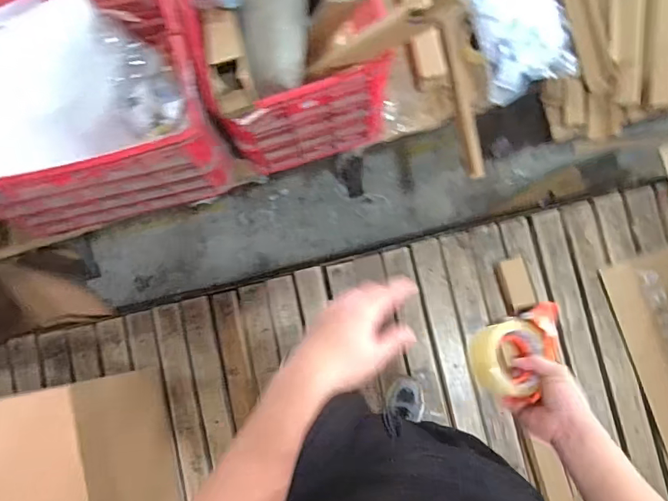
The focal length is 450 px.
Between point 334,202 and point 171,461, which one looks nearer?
point 171,461

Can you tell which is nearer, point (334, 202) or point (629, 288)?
point (629, 288)

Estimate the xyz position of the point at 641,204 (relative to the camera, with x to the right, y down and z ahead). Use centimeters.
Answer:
(101.0, -14.0, 149.4)

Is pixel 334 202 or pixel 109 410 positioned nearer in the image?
pixel 109 410

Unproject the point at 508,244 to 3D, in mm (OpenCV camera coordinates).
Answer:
(578, -11, 1495)

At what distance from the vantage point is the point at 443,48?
1.35 metres

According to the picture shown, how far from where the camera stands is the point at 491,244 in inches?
59.02

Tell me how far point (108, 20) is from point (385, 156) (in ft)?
4.12

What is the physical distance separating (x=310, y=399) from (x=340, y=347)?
0.06 m

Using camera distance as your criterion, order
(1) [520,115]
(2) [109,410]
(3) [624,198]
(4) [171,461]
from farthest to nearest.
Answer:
1. (1) [520,115]
2. (3) [624,198]
3. (4) [171,461]
4. (2) [109,410]

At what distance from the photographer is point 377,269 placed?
151.2 cm

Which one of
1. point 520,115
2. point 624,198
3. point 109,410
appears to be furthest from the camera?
point 520,115

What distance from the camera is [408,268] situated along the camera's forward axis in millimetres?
1501

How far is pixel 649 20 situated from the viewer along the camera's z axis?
1.35m

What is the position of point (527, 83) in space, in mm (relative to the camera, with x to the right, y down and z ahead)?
(540, -455, 1316)

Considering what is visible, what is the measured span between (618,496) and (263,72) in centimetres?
101.7

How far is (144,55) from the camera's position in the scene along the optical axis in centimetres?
109.6

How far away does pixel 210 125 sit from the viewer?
3.639ft

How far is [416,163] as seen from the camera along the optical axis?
210.2cm

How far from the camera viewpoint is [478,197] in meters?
2.09

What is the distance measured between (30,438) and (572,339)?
1471 mm

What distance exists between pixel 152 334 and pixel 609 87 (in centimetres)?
158.8

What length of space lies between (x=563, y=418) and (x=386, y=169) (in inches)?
65.29
